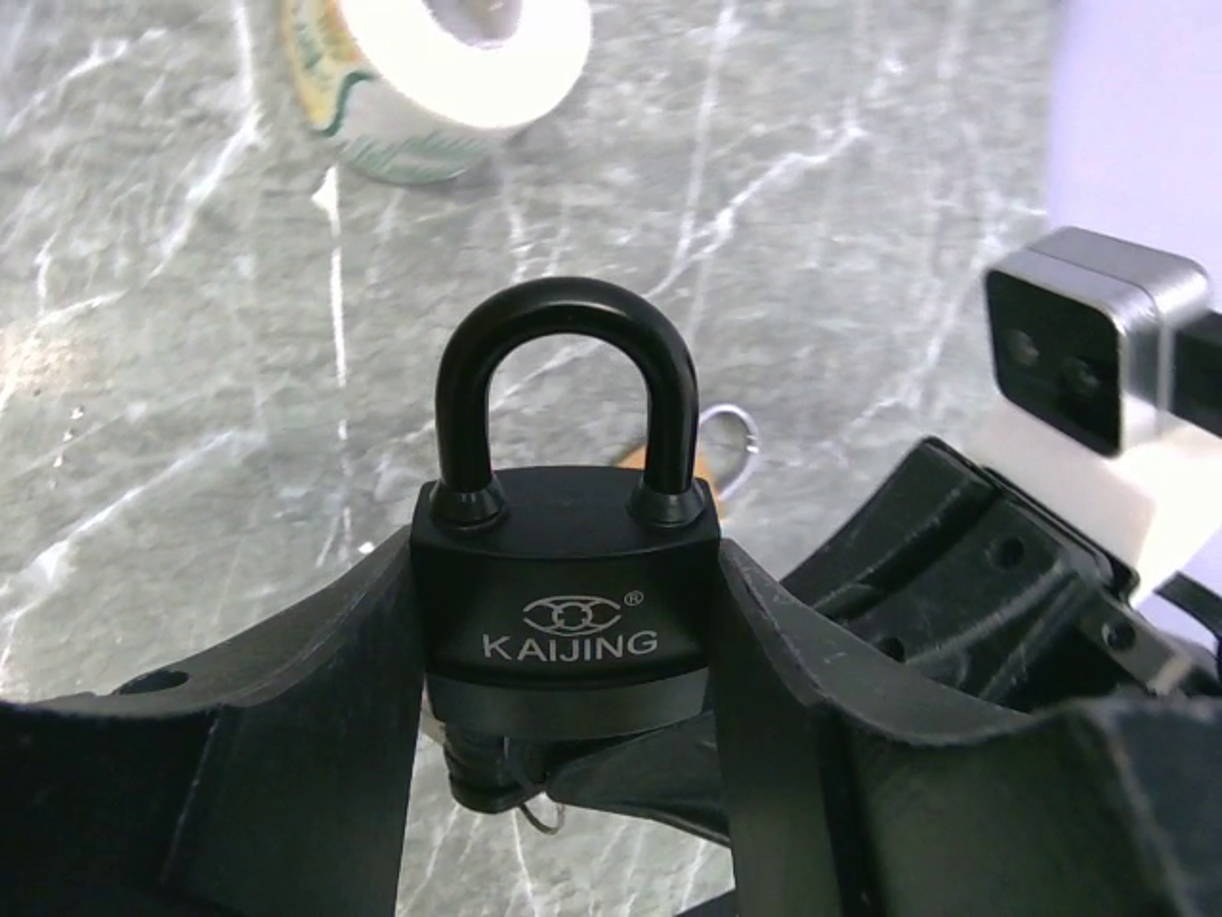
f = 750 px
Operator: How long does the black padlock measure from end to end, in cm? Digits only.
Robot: 7.9
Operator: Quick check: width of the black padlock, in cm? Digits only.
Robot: 5.2
